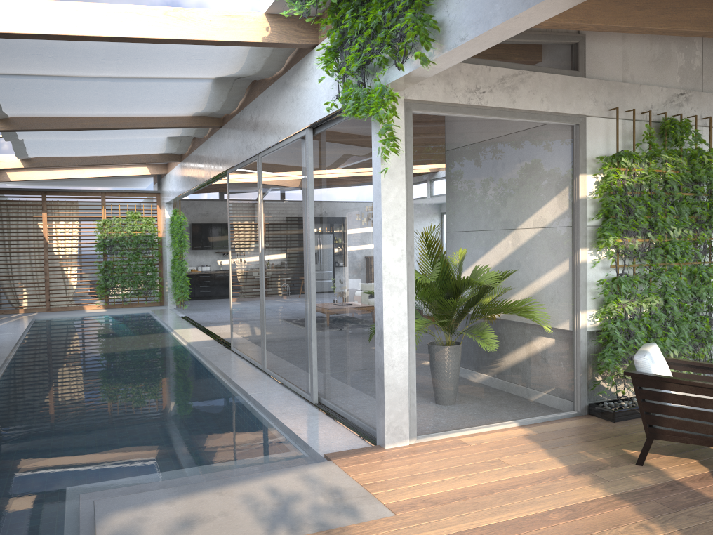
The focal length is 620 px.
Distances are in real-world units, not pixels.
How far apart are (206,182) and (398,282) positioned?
7.23 metres

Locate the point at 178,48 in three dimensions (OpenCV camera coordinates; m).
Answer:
(-1.71, -2.11, 5.99)

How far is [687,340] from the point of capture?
229 inches

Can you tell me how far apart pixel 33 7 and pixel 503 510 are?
495cm

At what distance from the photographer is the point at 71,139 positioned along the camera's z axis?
1019cm

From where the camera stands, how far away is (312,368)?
618cm

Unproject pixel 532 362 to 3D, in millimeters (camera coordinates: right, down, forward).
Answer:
(1517, 817, 5350)

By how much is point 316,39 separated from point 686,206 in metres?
3.76

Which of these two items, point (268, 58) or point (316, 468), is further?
point (268, 58)

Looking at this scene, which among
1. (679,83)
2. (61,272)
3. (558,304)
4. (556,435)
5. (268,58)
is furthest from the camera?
(61,272)

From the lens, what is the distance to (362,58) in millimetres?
4444

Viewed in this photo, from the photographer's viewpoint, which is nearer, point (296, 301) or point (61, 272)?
point (296, 301)

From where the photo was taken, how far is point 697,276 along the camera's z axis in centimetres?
585

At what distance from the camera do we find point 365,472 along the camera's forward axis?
4.25 m

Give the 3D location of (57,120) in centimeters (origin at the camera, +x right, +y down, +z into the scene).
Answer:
(-418, -205, 869)

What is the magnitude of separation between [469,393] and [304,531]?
213cm

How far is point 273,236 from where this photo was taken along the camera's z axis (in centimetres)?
730

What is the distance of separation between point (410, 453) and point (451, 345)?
92cm

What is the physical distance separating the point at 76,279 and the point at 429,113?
14395mm

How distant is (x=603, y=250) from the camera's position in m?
5.62

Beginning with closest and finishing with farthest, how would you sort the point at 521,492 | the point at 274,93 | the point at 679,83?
the point at 521,492 < the point at 679,83 < the point at 274,93

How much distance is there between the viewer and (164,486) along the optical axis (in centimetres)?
428

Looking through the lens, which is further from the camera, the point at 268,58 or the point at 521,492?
the point at 268,58
